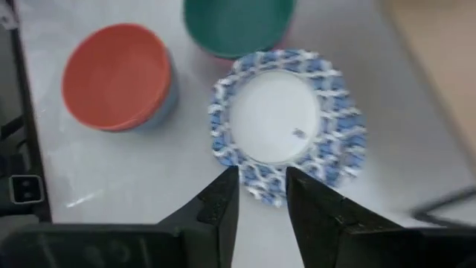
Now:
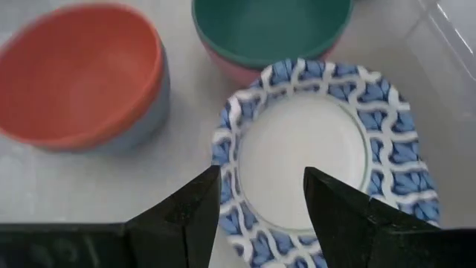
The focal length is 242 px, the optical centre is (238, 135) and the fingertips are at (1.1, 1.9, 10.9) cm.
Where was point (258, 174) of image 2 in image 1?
[245, 130]
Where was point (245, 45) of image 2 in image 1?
[223, 38]
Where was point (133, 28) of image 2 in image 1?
[143, 39]
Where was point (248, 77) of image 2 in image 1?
[228, 63]
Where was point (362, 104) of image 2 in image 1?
[308, 73]
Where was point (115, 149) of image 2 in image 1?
[148, 127]
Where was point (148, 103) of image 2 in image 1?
[165, 95]
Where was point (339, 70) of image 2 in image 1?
[287, 54]
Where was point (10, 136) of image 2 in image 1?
[83, 123]
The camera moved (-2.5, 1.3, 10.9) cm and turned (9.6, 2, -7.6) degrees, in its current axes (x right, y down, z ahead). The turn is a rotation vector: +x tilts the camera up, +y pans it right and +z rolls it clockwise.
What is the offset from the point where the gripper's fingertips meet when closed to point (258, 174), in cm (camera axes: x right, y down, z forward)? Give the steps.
Match in image 1: (245, 130)
Lens distortion: small
Without the rotation = (245, 130) rotated by (-9.6, -2, 7.6) degrees = (234, 171)
Shift in x = 234 - 258 = -24 px
Pixels from centre = 234 - 238 = -4 px
Depth = (focal length * move right - pixels from centre * move ahead) / shift = (242 * (-2.5) - (-4) * 10.9) / (-24) = (-605 - (-43.6)) / (-24) = -561.4 / (-24) = 23.4 cm
Right of the camera = (x - centre x) * depth / focal length = (258 - 238) * 23.4 / 242 = 1.9 cm
Down from the camera = (y - centre y) * depth / focal length = (174 - 135) * 23.4 / 242 = 3.8 cm
Offset = (right, down, depth) - fingertips = (1.9, 3.8, 23.4) - (1.1, 1.9, 10.9) = (0.8, 1.9, 12.5) cm
Between the fingers? no
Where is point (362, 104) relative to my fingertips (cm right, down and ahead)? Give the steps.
Match in image 1: (308, 73)
Lens distortion: small
Without the rotation = (308, 73) rotated by (-9.6, -2, 7.6) degrees = (302, 124)
Shift in x = 302 - 362 = -60 px
Pixels from centre = 302 - 238 = 64 px
Depth = (focal length * move right - pixels from centre * move ahead) / shift = (242 * (-2.5) - 64 * 10.9) / (-60) = (-605 - 697.6) / (-60) = -1302.6 / (-60) = 21.7 cm
Right of the camera = (x - centre x) * depth / focal length = (362 - 238) * 21.7 / 242 = 11.1 cm
Down from the camera = (y - centre y) * depth / focal length = (104 - 135) * 21.7 / 242 = -2.8 cm
Offset = (right, down, depth) - fingertips = (11.1, -2.8, 21.7) - (1.1, 1.9, 10.9) = (10.0, -4.7, 10.8) cm
Between the fingers? no
